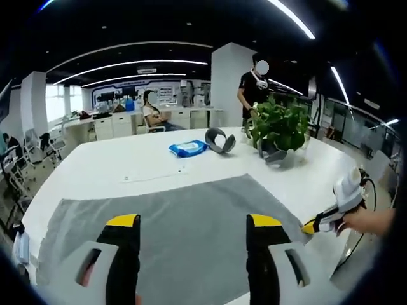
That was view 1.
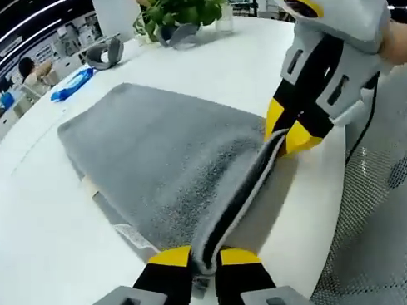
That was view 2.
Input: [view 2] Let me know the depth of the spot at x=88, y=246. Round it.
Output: 13 cm.
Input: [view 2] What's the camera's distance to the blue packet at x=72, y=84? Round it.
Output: 44 cm.
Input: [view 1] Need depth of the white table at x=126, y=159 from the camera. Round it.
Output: 58 cm.
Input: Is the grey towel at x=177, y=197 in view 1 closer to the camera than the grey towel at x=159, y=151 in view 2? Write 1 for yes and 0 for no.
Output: 0
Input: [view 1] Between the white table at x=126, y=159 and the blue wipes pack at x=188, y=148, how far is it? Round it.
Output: 30 cm.
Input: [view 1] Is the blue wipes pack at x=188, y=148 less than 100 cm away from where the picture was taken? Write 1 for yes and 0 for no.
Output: 1
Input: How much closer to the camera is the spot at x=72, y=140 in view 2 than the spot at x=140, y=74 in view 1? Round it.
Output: 472 cm.
